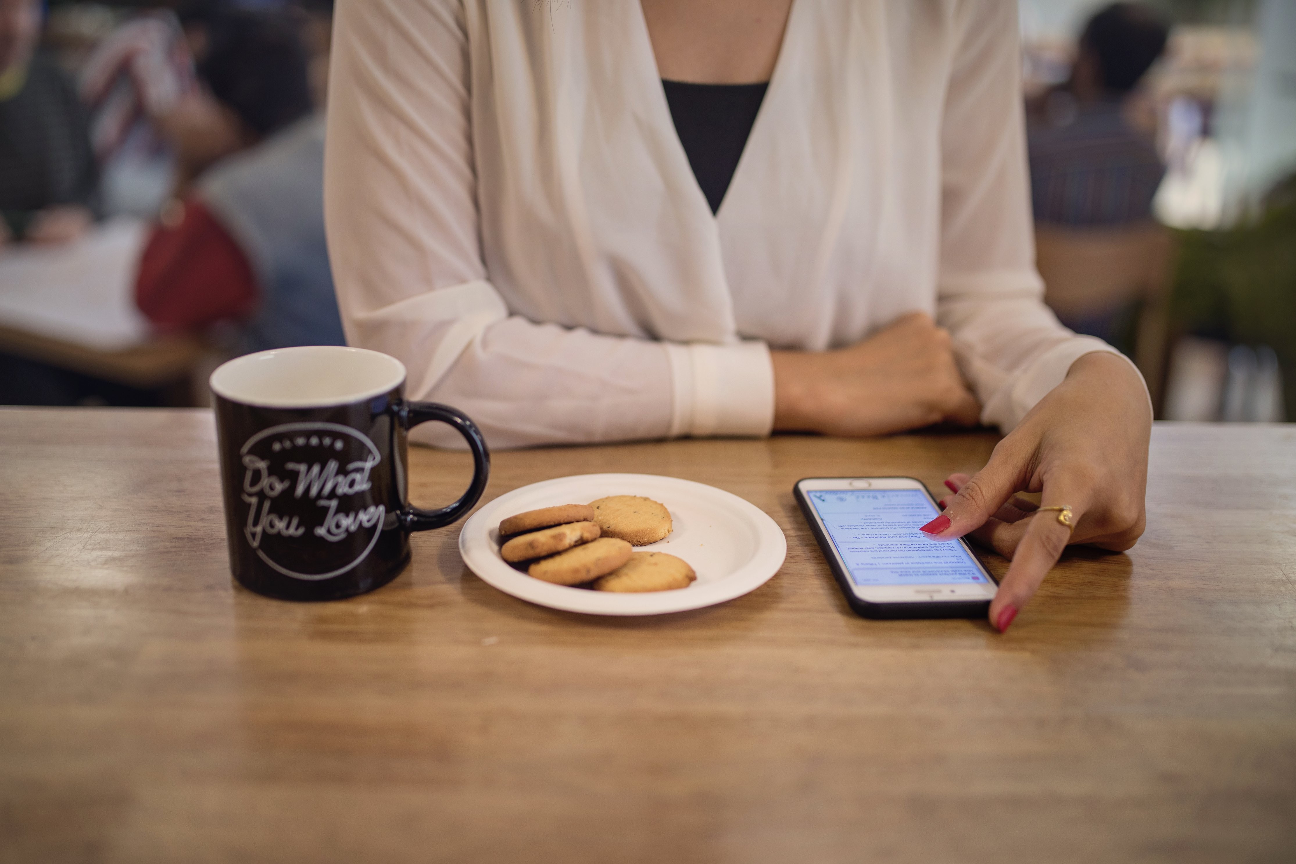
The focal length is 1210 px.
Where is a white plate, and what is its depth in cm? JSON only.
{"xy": [692, 539], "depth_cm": 60.9}
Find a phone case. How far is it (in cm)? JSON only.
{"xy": [888, 606], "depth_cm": 54.2}
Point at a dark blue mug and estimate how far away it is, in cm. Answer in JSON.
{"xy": [325, 470], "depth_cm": 52.1}
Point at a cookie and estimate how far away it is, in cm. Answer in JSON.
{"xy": [582, 562], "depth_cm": 54.2}
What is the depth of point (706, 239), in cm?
76.6
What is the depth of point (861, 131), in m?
0.784
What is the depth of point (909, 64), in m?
0.795
